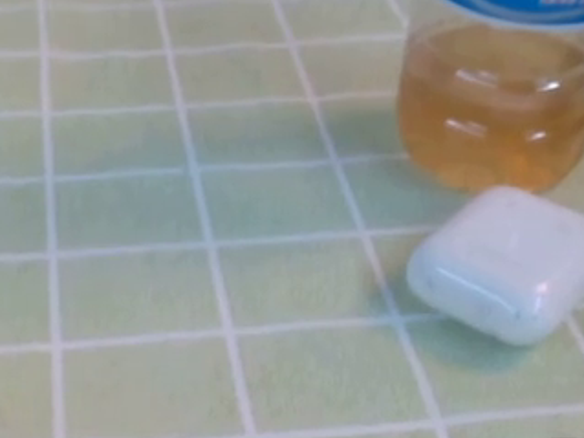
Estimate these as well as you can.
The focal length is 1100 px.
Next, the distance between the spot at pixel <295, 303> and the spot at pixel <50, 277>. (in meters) Around 0.070 meters.
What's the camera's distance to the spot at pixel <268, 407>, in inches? Close to 10.9 inches.
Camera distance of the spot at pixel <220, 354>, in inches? The camera is 11.4 inches from the spot at pixel <220, 354>.
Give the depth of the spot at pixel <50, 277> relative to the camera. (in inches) Close to 12.3 inches.
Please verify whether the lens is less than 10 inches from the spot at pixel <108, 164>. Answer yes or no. no
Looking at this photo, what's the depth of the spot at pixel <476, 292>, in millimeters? 292 millimeters.
